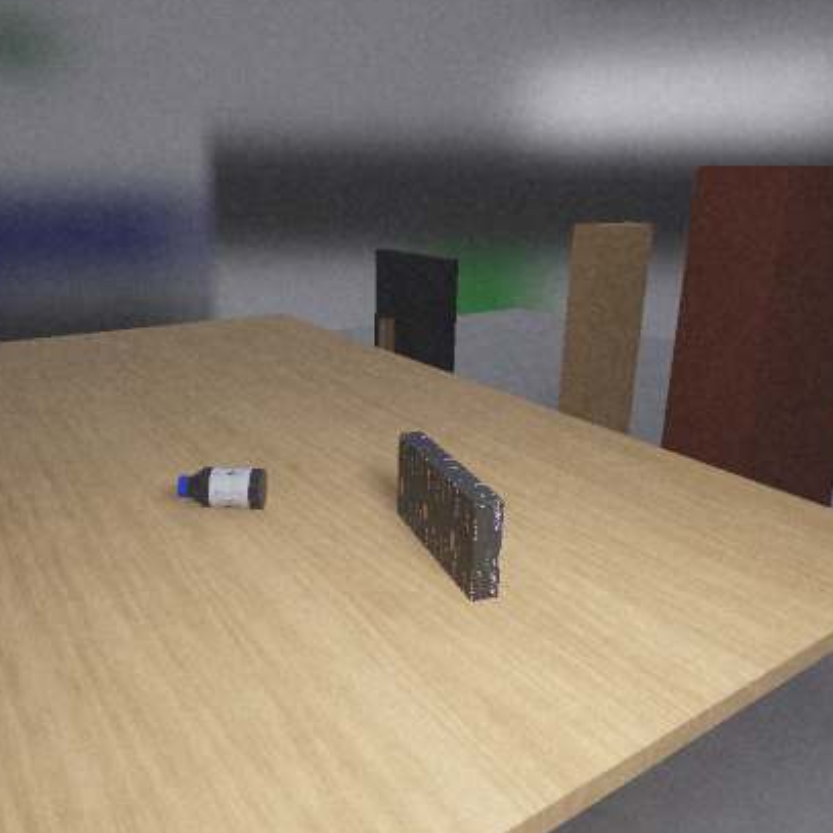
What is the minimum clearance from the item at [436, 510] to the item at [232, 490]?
181 mm
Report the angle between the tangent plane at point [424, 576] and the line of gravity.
90°
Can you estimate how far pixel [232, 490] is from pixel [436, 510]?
282 mm
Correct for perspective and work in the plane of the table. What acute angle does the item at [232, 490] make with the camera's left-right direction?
0°
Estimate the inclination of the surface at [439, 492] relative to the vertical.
0°
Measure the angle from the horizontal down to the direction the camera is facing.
18°
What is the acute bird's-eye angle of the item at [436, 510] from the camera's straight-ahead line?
23°
